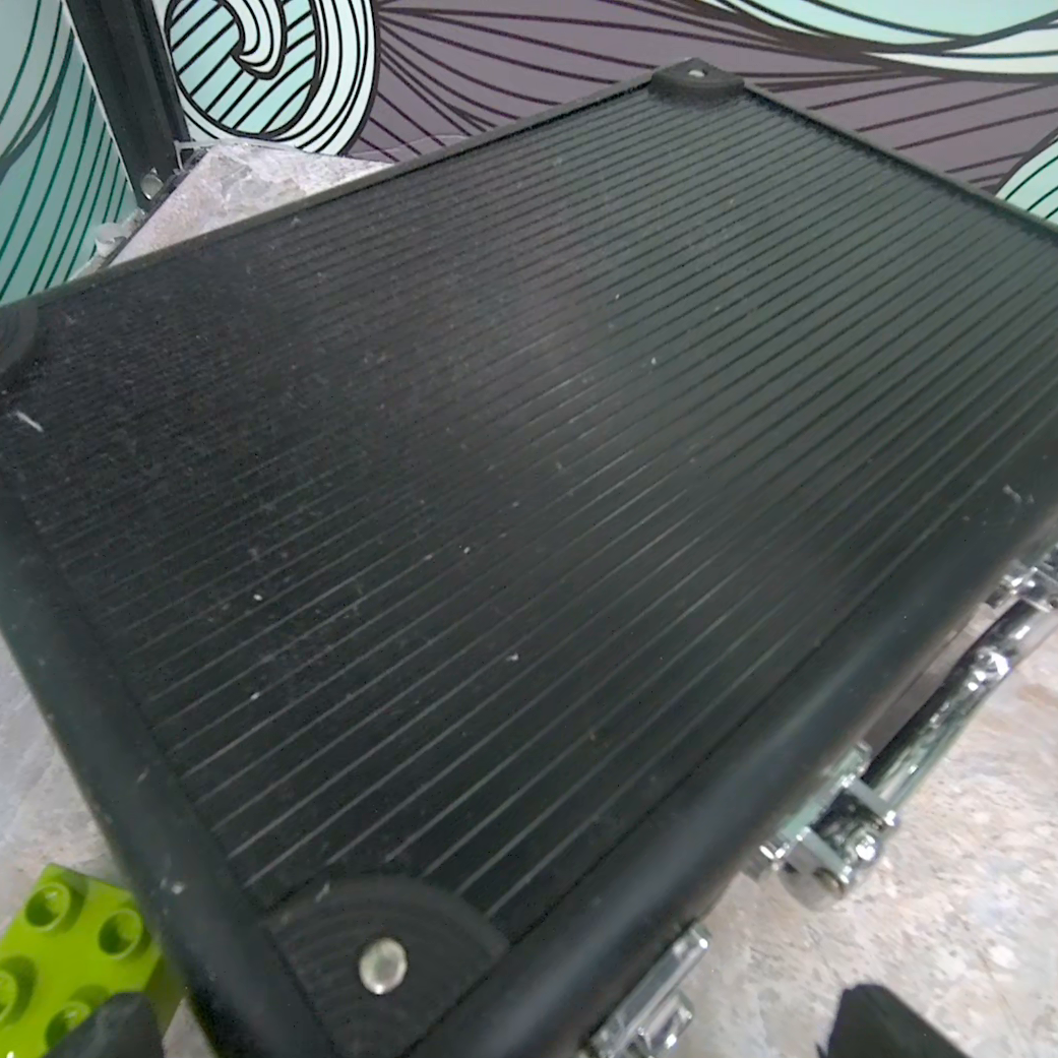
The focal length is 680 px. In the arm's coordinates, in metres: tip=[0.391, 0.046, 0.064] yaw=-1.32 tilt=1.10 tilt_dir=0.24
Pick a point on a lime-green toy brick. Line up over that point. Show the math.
Lime-green toy brick: pixel (77, 946)
Spot straight below the gripper: (497, 1003)
Gap right in the image ≈ -0.083 m
Gap up in the image ≈ 0.016 m
Image right, in the arm's axes = (cos(yaw), sin(yaw)) = (cos(-1.32), sin(-1.32)) = (0.248, -0.969)
Image up, in the arm's axes = (-sin(yaw), cos(yaw)) = (0.969, 0.248)
Move = gap right × image right + gap up × image up = -0.083 × (0.248, -0.969) + 0.016 × (0.969, 0.248) = (-0.005, 0.084) m
Target = tip + move = (0.391, 0.046) + (-0.005, 0.084) = (0.386, 0.130) m
Length of the move = √((-0.005)² + 0.084²) = 0.084 m
Lined up before the move (within 0.02 m)? 0.084 ≥ 0.02, so no
